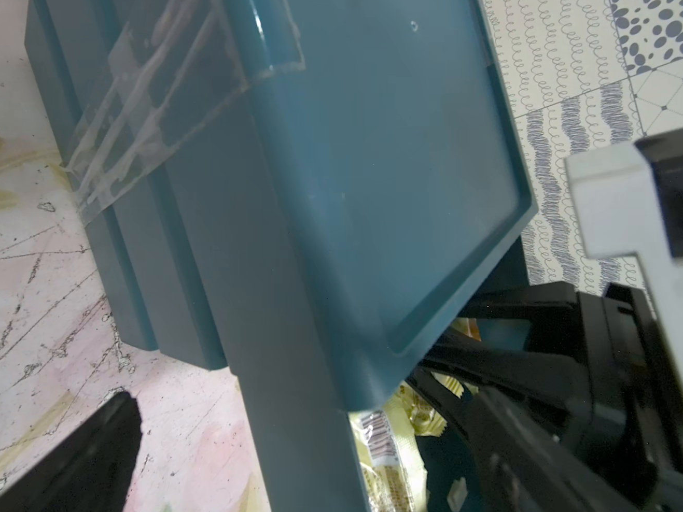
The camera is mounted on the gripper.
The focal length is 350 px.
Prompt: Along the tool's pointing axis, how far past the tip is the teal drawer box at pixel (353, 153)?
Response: about 3.9 cm

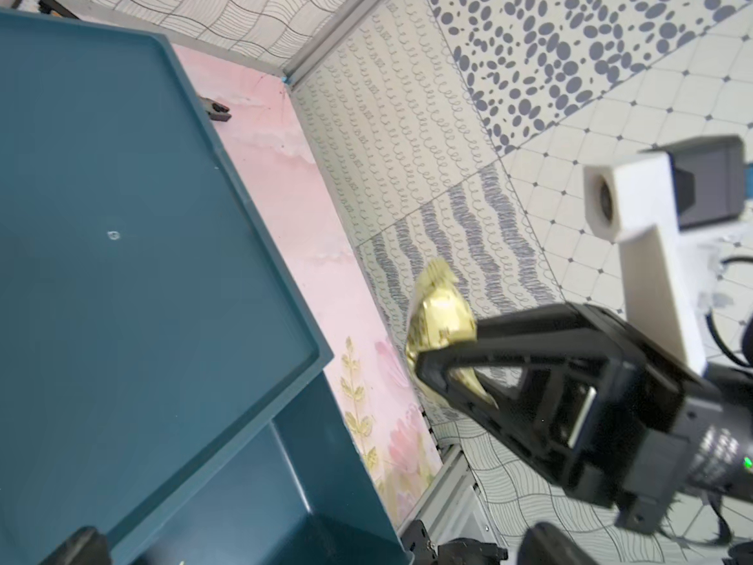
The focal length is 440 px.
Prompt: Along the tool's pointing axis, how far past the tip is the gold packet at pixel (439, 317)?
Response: about 11.3 cm

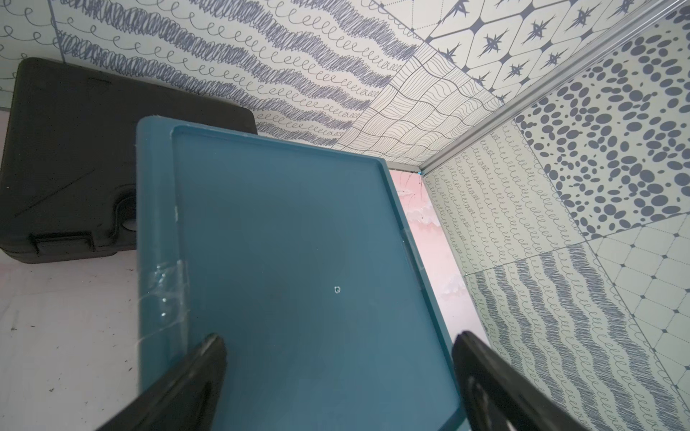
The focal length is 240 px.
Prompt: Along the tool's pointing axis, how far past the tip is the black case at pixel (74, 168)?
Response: about 15.4 cm

